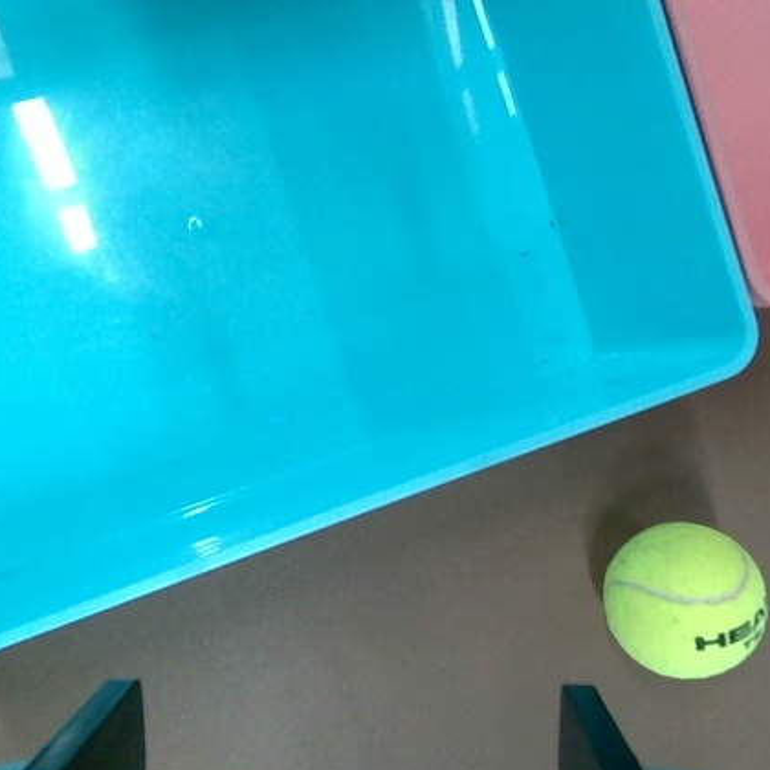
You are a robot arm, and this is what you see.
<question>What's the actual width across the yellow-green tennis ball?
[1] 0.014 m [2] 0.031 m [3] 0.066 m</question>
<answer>3</answer>
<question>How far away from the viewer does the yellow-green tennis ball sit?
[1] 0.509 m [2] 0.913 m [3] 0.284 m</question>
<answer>3</answer>
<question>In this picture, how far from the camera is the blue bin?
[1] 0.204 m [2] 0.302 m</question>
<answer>2</answer>
